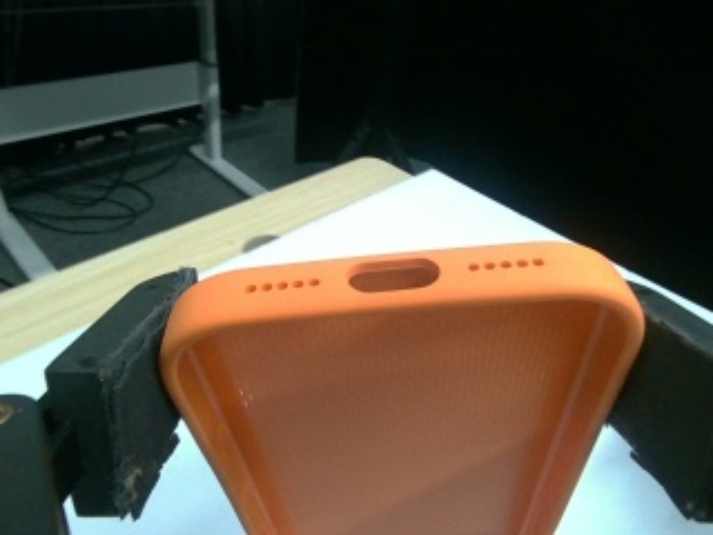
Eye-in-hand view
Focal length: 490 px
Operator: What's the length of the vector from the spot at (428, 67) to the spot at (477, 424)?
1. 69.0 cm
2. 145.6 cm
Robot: 2
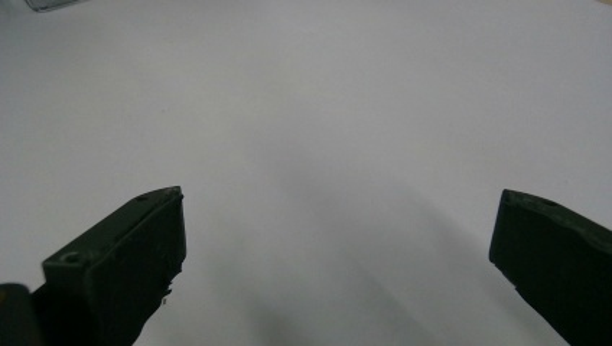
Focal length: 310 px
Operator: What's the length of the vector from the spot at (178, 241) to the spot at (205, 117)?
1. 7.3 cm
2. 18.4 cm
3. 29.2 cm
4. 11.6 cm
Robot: 4
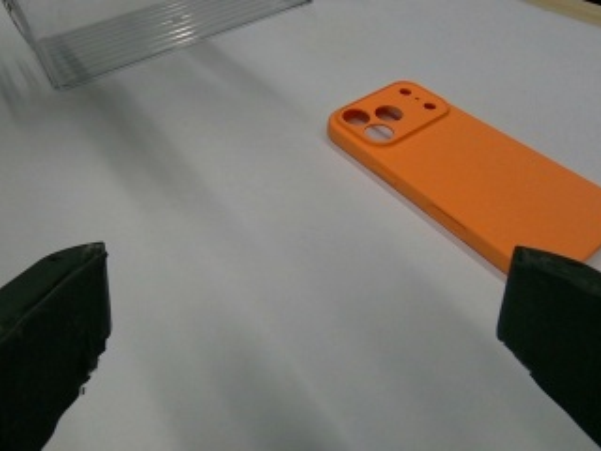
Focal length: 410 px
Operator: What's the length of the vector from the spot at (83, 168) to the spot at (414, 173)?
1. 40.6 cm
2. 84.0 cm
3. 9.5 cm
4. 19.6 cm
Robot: 4
